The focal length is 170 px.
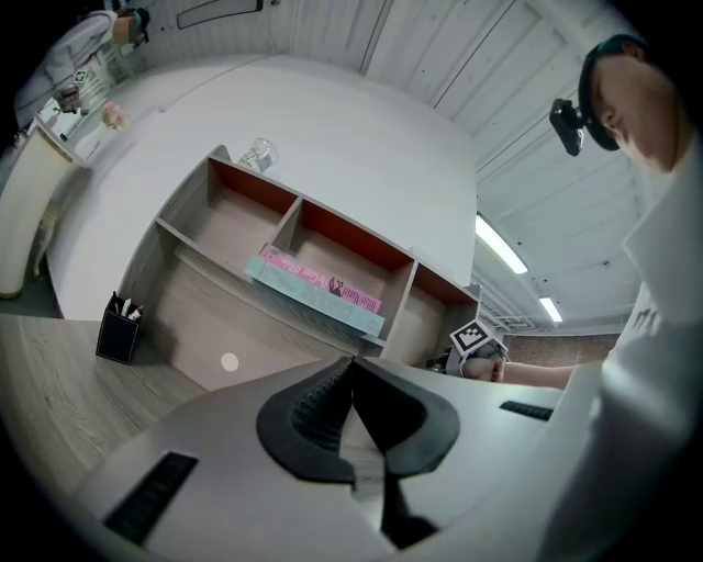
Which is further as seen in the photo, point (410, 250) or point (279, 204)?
point (410, 250)

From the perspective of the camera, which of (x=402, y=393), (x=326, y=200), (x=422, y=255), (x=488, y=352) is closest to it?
(x=402, y=393)

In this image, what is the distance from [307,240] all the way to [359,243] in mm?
152

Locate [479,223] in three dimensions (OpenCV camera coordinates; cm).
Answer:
(128.4, -55.5, 136.9)

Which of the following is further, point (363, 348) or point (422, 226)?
point (422, 226)

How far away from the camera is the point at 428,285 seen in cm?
47.1

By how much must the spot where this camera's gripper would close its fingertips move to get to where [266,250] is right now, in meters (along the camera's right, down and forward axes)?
(-0.156, -0.103, 0.162)

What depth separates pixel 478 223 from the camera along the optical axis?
4.530 ft

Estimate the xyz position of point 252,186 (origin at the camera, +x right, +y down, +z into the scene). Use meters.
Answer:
(-0.261, -0.247, 0.369)

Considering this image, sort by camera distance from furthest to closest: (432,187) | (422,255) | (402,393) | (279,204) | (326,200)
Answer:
(432,187), (422,255), (326,200), (279,204), (402,393)

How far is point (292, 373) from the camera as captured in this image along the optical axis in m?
0.081

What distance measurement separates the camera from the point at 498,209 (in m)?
1.510

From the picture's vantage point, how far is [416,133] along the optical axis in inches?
28.80

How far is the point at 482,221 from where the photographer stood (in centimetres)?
132.7

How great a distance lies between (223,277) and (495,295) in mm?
4128

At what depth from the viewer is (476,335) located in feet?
0.820

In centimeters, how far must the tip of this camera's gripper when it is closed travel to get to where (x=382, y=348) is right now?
24.2

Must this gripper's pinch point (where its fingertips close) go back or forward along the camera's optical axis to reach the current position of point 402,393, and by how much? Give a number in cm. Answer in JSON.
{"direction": "back", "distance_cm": 4.6}

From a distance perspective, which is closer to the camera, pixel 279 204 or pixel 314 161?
pixel 279 204

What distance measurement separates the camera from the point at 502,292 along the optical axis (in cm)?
269.3

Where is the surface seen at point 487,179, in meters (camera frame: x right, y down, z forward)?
(1.440, -1.052, 1.301)

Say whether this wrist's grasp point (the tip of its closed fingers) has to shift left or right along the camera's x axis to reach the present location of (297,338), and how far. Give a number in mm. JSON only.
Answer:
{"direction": "left", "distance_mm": 145}

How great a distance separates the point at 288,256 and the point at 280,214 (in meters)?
0.243

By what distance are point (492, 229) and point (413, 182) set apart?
1.382 metres

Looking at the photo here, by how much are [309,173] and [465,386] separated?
24.78 inches

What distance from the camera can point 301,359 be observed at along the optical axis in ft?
1.290

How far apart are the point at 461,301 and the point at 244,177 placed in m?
0.709
